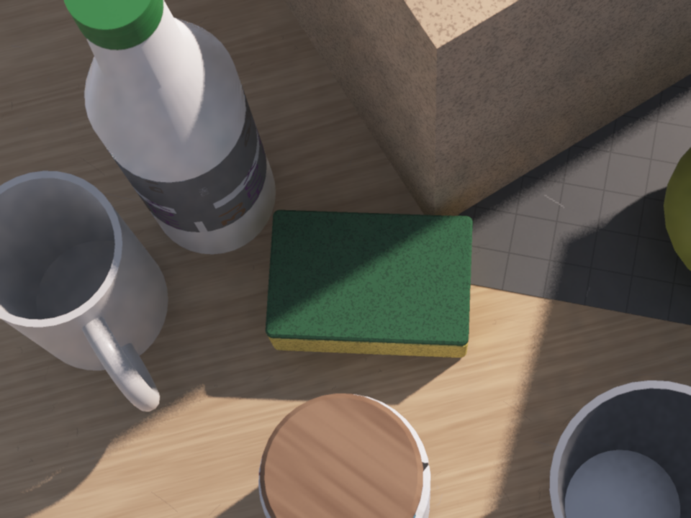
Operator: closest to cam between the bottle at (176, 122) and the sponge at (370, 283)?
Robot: The bottle
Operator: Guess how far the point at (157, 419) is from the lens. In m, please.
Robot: 0.651 meters
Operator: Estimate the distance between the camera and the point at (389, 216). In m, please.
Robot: 0.630 meters
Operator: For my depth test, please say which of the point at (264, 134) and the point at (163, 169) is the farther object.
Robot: The point at (264, 134)
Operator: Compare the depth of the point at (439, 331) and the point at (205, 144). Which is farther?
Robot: The point at (439, 331)
